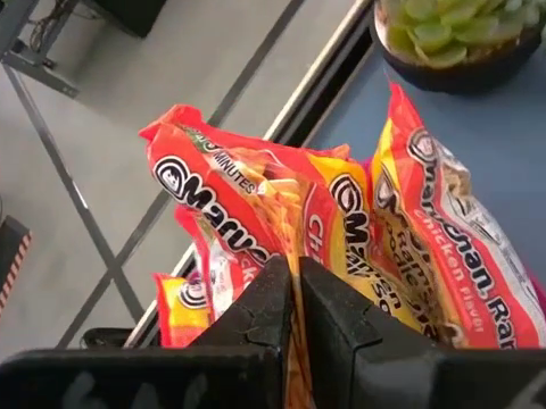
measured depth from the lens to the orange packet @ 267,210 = 115 mm
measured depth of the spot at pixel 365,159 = 279 mm
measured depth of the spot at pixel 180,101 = 1818 mm
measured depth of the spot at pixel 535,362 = 36 mm
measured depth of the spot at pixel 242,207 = 117 mm
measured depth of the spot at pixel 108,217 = 1890 mm
